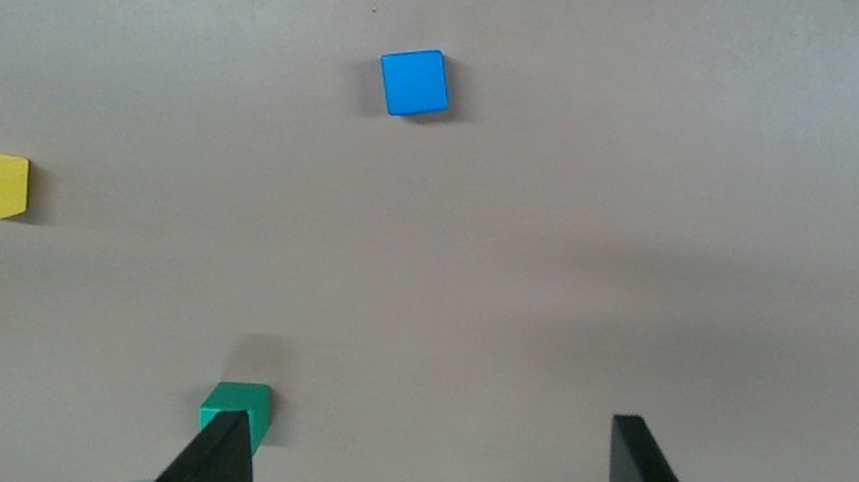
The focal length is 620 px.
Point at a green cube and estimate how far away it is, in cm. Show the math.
Position in the image: (232, 395)
Edge pixels: (211, 395), (268, 423)
Size in pixels = √((268 - 211)² + (423 - 395)²) = 64 px
Real size ≈ 5.9 cm
Distance = focal length · real size / size in pixels = 620 · 5.9 / 64 = 57.2 cm
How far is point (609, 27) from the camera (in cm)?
54.9
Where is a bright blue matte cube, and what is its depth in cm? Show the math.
Position in the image: (416, 73)
Edge pixels: (384, 86), (445, 80)
Size in pixels = √((445 - 384)² + (86 - 80)²) = 61 px
Real size ≈ 5.1 cm
Distance = focal length · real size / size in pixels = 620 · 5.1 / 61 = 51.8 cm
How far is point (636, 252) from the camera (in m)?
0.59
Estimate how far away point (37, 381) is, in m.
0.59
